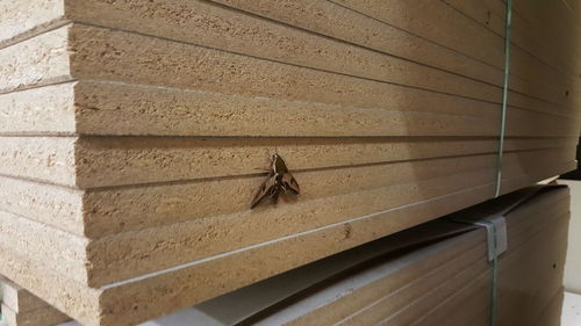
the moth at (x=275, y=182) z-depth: 0.361 m
